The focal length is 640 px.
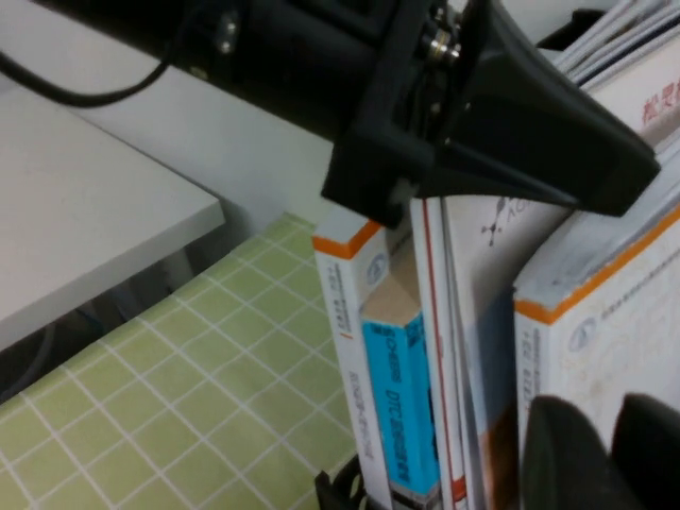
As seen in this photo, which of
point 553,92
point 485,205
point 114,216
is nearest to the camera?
point 553,92

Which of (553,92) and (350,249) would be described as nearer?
(553,92)

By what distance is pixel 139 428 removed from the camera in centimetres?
52.3

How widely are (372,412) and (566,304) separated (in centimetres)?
12.3

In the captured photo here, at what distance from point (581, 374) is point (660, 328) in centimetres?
6.3

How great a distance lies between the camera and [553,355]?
23.5 cm

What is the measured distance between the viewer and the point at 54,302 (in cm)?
67.2

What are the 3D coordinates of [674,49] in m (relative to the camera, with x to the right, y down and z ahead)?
(0.161, -0.101, 0.304)

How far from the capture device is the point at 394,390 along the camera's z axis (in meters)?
0.30

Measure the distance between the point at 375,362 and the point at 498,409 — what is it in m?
0.06

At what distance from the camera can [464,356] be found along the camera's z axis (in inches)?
10.86

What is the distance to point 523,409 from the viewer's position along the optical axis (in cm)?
26.0

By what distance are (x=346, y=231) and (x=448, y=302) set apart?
2.05 inches

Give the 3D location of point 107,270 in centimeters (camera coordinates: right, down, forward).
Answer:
(-24.3, 0.8, 70.2)

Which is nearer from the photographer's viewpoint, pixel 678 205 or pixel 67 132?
pixel 678 205

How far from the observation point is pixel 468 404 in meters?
0.29

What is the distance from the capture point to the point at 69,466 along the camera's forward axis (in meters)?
0.51

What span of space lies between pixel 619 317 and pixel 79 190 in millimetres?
717

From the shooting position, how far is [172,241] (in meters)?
0.75

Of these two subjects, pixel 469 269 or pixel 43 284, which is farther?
pixel 43 284

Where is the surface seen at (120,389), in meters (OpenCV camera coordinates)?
(-0.183, 0.110, 0.560)

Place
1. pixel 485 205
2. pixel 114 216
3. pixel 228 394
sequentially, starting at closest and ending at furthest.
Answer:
pixel 485 205
pixel 228 394
pixel 114 216

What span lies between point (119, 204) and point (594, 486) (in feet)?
2.52
